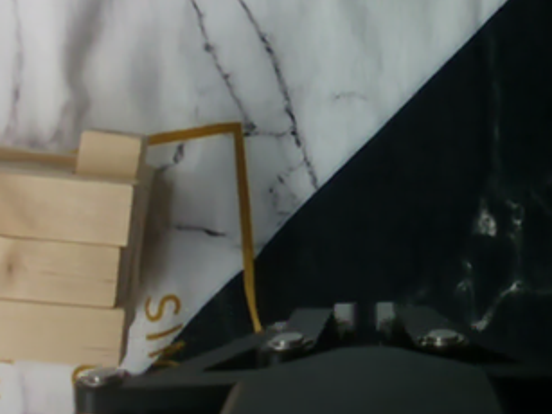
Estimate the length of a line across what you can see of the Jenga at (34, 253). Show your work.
Actual span ≈ 8.5 cm
Edge pixels: (25, 359), (43, 153)
Span in the image = sqrt((43 - 25)^2 + (359 - 153)^2) = 207 px
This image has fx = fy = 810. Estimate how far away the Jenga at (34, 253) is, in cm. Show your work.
Depth = focal length * actual span / span in the image = 810 * 8.5 / 207 = 33.3 cm
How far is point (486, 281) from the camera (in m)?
0.432
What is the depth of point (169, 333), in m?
0.414
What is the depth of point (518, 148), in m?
0.430
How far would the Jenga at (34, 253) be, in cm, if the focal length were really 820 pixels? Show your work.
Depth = focal length * actual span / span in the image = 820 * 8.5 / 207 = 33.7 cm
